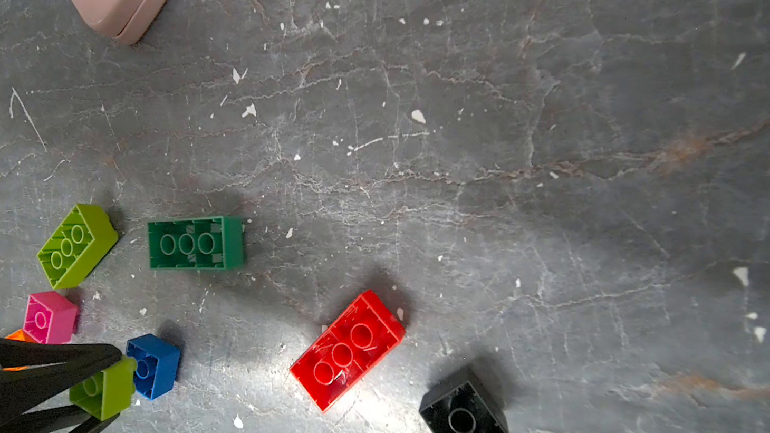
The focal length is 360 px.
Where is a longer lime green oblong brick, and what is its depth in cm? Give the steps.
Position in the image: (85, 235)
Endpoints: (48, 280), (104, 212)
Apparent size = √((104 − 48)² + (280 − 212)²) = 88 px
Real size ≈ 7.1 cm
Depth = focal length × real size ÷ apparent size = 360 × 7.1 ÷ 88 = 29.0 cm
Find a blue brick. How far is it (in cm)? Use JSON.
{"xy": [155, 354], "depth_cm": 25.4}
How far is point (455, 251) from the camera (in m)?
0.201
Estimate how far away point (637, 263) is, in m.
0.172
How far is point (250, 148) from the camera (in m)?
0.241
